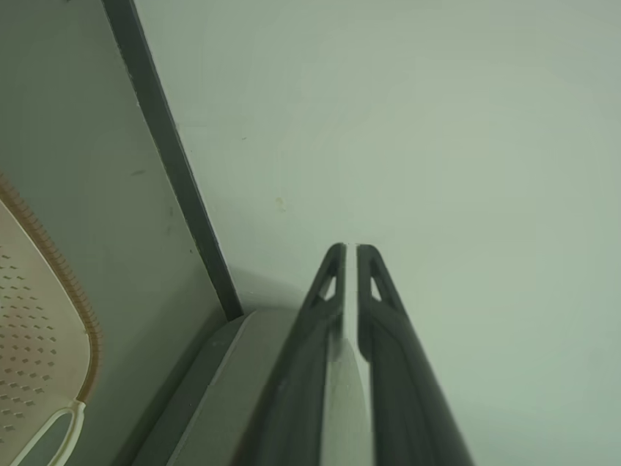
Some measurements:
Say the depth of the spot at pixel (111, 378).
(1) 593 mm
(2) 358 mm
(1)
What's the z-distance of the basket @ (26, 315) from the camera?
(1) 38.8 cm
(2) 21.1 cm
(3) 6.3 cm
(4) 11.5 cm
(1)
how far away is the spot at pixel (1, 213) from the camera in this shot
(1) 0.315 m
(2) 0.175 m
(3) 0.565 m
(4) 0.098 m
(1)
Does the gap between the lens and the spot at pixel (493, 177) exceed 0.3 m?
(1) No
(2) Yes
(2)
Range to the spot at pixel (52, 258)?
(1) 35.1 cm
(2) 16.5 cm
(1)
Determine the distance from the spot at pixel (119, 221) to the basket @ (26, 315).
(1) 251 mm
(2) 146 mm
(1)
